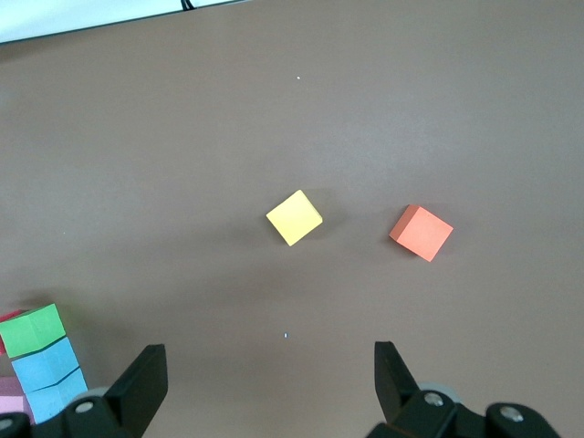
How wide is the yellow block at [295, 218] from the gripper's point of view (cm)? It's about 6.3 centimeters across.
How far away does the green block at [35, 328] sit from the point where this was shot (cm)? Its depth is about 57.8 centimeters.
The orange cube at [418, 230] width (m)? 0.071 meters or so.
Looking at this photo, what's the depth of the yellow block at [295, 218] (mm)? Somewhere near 529 millimeters.
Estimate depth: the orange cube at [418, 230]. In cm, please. About 52.5 centimeters.
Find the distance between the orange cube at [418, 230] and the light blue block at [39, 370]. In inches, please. It comes to 25.8 inches.
